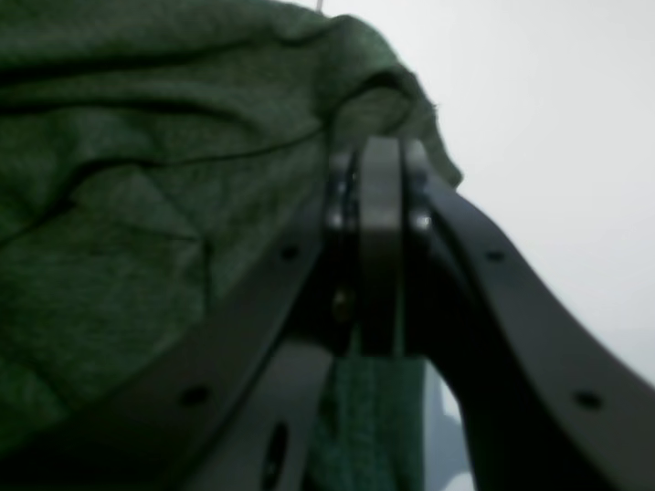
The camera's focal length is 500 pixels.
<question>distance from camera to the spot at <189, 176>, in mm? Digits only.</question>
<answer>143</answer>
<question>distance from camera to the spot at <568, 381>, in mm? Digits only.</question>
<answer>56</answer>
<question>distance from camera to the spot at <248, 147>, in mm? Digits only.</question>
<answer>142</answer>
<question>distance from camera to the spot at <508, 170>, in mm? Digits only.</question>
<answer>162</answer>
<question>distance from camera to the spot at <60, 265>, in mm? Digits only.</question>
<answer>140</answer>
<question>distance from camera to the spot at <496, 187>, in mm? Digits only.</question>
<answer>162</answer>
